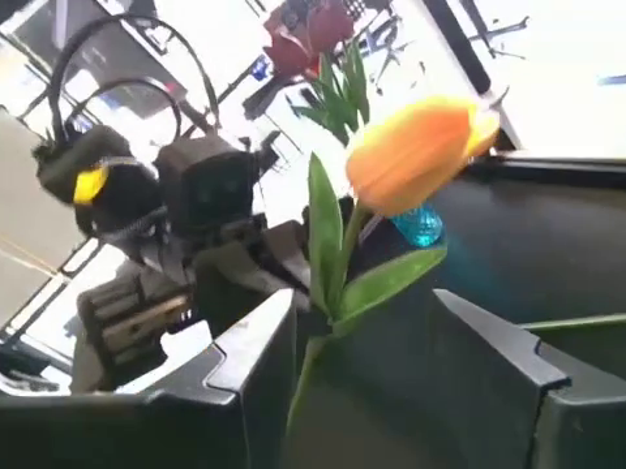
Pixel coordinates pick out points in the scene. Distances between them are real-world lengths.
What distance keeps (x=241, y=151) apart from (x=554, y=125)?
6.864 ft

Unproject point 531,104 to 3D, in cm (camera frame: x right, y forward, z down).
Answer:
(113.6, 214.1, -67.4)

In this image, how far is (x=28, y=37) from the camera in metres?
2.874

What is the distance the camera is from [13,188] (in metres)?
2.657

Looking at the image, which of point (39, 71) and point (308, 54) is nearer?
point (308, 54)

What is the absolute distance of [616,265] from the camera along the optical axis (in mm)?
388

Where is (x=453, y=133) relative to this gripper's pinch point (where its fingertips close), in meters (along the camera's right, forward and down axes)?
(0.026, 0.014, -0.048)

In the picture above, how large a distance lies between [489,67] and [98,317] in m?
3.008

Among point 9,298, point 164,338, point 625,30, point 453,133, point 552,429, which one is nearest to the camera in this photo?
point 552,429

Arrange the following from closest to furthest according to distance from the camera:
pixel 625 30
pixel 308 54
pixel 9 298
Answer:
1. pixel 308 54
2. pixel 625 30
3. pixel 9 298

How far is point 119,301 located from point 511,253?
42.2 cm

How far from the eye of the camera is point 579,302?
1.275 ft

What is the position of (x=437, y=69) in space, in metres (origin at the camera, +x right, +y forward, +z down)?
(0.935, 3.122, -1.235)

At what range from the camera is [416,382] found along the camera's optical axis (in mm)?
453

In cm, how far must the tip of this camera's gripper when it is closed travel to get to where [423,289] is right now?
45.5

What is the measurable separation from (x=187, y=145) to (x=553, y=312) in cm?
36.5

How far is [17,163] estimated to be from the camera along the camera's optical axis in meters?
2.657

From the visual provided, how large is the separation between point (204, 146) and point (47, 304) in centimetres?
311.3

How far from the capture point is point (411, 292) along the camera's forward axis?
553mm

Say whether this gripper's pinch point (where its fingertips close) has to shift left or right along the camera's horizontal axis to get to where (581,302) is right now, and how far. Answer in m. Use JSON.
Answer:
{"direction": "right", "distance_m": 0.239}

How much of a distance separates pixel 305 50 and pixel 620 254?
0.374 m

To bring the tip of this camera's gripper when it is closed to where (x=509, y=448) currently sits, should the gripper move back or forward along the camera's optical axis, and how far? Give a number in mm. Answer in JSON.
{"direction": "back", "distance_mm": 42}

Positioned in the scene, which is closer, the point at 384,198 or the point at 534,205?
the point at 384,198

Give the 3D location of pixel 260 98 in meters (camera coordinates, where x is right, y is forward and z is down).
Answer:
(-0.310, 2.528, -0.810)

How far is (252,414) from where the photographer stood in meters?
0.062

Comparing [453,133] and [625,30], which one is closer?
[453,133]

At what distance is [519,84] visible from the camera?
2.344 m
